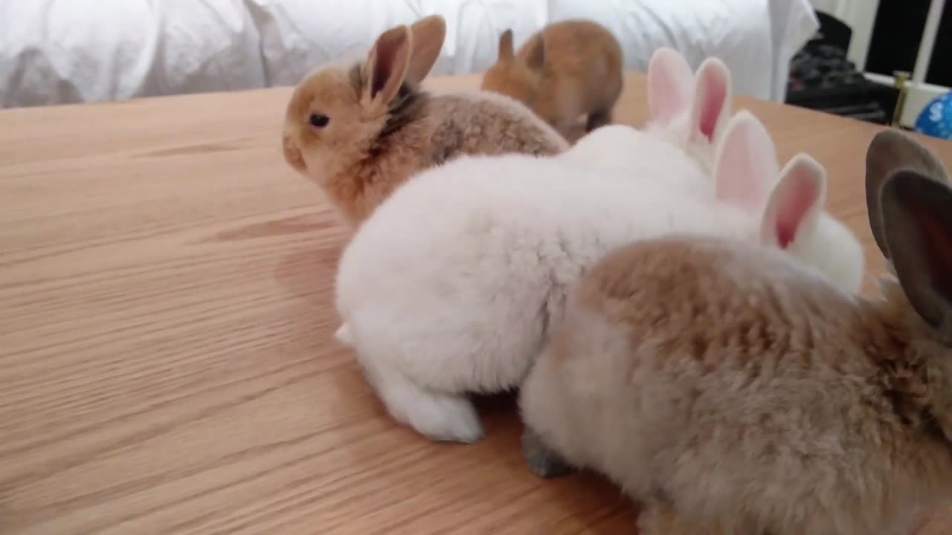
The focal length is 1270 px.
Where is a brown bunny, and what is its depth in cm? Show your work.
Pixel: (397, 122)
Edges: (282, 135), (551, 128)
Apparent span = √((551 - 282)² + (135 - 128)²) = 269 px
Physical span ≈ 12.6 cm
Distance = focal length · physical span / apparent span = 1270 · 12.6 / 269 = 59.5 cm
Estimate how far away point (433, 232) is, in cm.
45.0
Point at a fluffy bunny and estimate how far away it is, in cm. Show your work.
Pixel: (515, 264)
Edges: (343, 341), (808, 166)
Apparent span = √((808 - 343)² + (341 - 166)²) = 497 px
Physical span ≈ 17.6 cm
Distance = focal length · physical span / apparent span = 1270 · 17.6 / 497 = 45.0 cm
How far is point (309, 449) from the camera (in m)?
0.46
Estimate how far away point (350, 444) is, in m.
0.46
